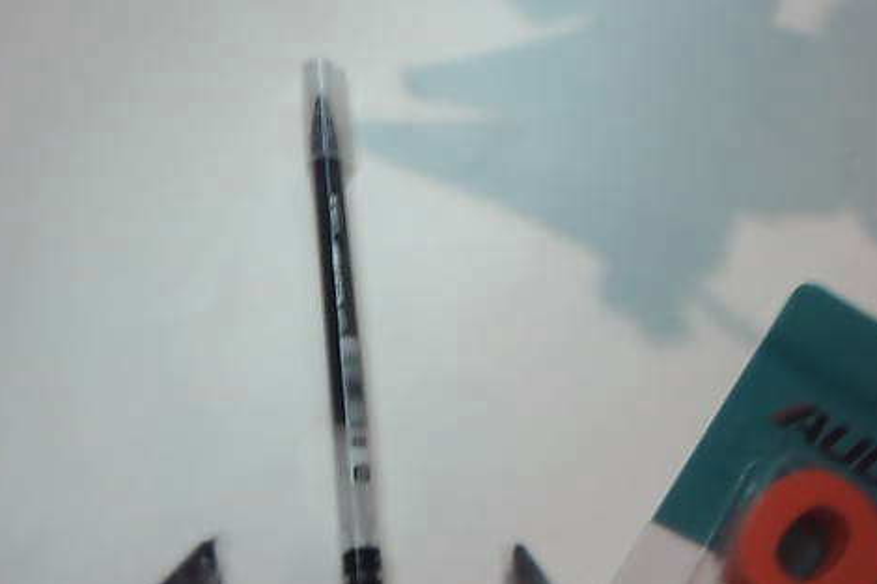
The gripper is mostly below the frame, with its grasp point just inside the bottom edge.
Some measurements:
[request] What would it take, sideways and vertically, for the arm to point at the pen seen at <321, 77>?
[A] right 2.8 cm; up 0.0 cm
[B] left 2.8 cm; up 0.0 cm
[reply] [B]
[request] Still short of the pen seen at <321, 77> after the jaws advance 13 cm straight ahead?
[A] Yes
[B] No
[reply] [A]
